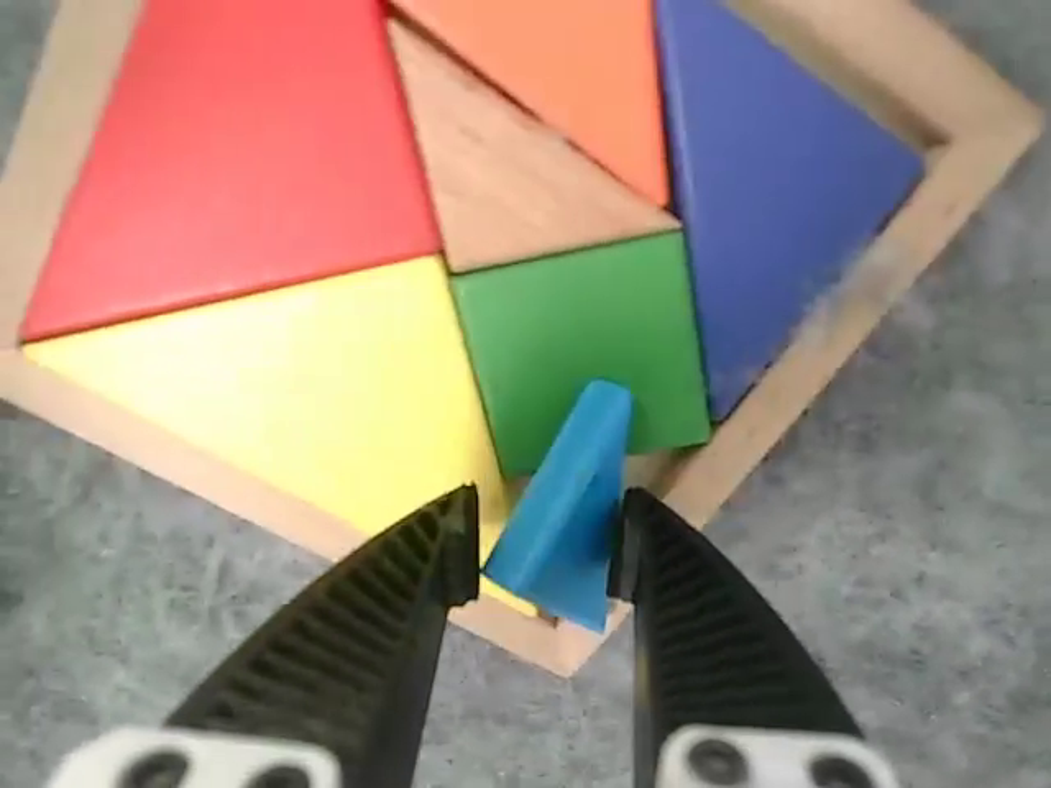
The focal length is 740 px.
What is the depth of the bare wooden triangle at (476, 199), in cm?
11.1
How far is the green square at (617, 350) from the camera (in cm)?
11.8
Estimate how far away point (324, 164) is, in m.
0.112
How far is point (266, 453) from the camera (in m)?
0.128
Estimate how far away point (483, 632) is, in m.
0.139
